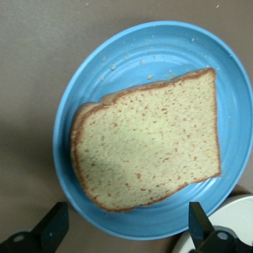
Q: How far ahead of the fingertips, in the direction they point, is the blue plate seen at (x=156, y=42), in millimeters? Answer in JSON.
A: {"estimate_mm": 23}
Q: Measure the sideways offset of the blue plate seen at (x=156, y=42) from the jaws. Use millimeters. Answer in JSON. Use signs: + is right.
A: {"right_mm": 23}
